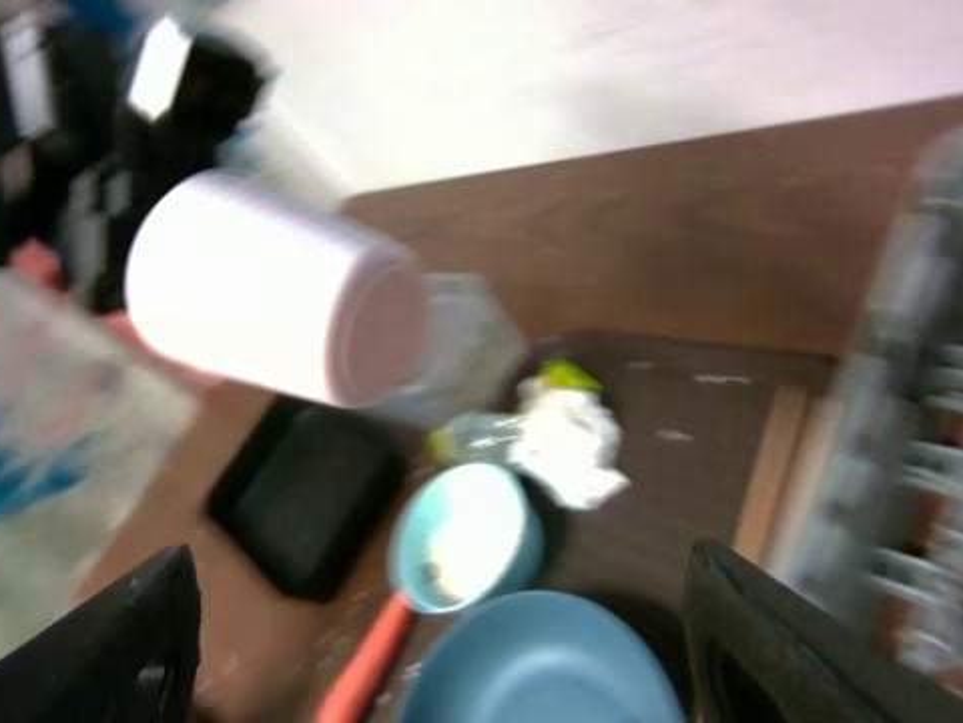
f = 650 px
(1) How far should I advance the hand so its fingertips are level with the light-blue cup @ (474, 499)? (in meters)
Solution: Estimated 0.37 meters.
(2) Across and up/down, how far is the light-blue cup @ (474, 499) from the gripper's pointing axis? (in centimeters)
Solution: Move 2 centimeters right and 26 centimeters down.
